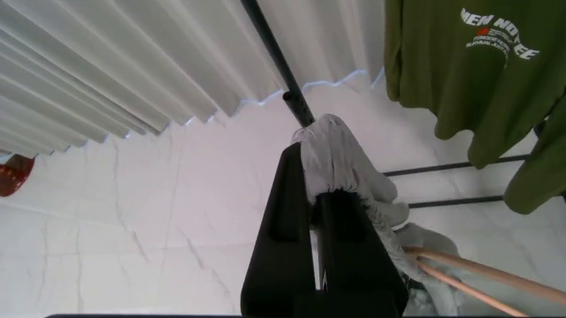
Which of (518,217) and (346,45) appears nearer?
(518,217)

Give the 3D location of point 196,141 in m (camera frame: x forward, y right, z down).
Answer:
(1.694, -0.501, -0.105)

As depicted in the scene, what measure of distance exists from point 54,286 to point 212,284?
1.027m

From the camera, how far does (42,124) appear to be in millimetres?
1775

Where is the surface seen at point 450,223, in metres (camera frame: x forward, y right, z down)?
(1.053, 0.627, 0.236)

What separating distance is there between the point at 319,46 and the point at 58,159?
208.7 cm

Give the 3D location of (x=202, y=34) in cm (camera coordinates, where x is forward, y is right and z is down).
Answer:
(121.1, -33.8, -53.5)

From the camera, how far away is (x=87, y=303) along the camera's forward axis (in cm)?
146.3

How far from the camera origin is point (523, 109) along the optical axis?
50.2 cm

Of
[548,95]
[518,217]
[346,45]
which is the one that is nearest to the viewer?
[548,95]

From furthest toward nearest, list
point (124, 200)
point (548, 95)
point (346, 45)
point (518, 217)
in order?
point (124, 200) → point (346, 45) → point (518, 217) → point (548, 95)

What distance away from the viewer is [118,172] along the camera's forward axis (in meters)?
1.825

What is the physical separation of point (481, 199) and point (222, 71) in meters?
1.262

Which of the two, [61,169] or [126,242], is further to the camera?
[61,169]

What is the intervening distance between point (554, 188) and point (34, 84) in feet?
6.664

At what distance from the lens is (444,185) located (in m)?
1.112

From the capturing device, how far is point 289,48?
1337mm

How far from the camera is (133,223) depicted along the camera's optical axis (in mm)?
1598

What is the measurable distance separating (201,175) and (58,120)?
1011mm

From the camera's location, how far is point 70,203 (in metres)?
1.858

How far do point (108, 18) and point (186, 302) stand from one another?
1.234 m

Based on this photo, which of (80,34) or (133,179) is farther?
(133,179)

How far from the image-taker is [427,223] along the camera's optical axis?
3.534 feet
